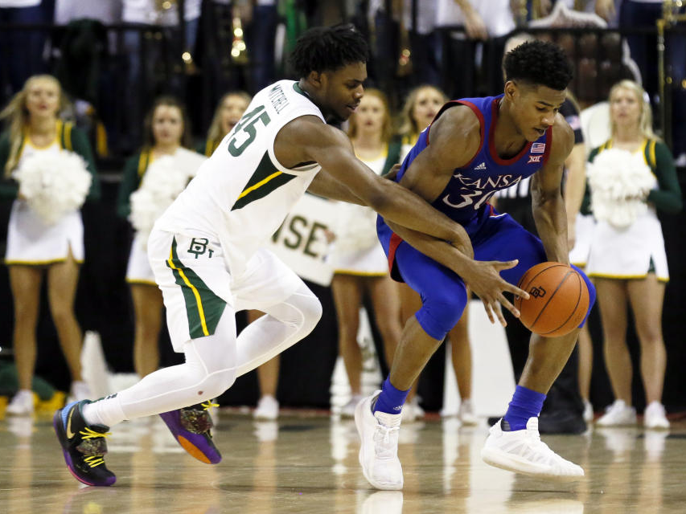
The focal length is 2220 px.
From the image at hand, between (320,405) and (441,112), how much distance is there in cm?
793

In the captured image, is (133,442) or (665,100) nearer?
(133,442)

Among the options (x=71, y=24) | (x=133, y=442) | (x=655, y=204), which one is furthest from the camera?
(x=71, y=24)

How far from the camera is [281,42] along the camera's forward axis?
1692 centimetres

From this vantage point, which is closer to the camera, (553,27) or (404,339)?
(404,339)

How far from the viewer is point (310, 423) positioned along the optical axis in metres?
14.1

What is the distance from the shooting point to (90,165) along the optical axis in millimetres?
15324

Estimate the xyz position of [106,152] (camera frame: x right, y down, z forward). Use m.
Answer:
(-1.85, -0.81, 17.36)

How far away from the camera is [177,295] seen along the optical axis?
8.27m

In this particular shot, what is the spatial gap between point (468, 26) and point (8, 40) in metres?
3.64

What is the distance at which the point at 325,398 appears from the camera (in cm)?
1595

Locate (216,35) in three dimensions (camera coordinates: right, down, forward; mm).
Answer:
(-964, -1692, 16971)

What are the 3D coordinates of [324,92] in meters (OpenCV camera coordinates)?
(-0.07, -0.61, 8.25)

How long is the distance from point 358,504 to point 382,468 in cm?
71

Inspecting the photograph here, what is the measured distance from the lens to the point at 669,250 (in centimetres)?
1518

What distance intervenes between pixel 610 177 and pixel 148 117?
3387mm

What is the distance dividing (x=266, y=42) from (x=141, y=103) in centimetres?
109

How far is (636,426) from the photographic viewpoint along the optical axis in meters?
14.0

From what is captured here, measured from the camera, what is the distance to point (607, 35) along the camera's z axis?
15464 millimetres

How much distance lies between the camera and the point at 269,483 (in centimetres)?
844

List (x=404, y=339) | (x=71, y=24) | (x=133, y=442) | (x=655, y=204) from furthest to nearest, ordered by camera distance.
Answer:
1. (x=71, y=24)
2. (x=655, y=204)
3. (x=133, y=442)
4. (x=404, y=339)

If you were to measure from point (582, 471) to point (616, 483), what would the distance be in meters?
0.46
